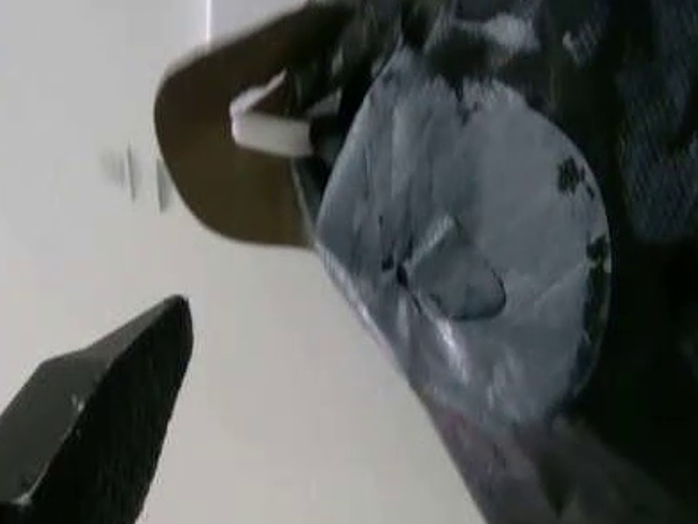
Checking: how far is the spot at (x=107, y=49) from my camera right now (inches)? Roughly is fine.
approximately 7 inches
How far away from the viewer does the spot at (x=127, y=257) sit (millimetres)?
approximately 213 millimetres
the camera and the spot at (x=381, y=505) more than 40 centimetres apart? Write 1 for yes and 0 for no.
0
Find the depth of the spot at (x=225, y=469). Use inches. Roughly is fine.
approximately 10 inches
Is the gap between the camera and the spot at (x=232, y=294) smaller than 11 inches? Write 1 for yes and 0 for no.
1
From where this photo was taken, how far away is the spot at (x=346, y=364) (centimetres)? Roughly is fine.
approximately 20 centimetres
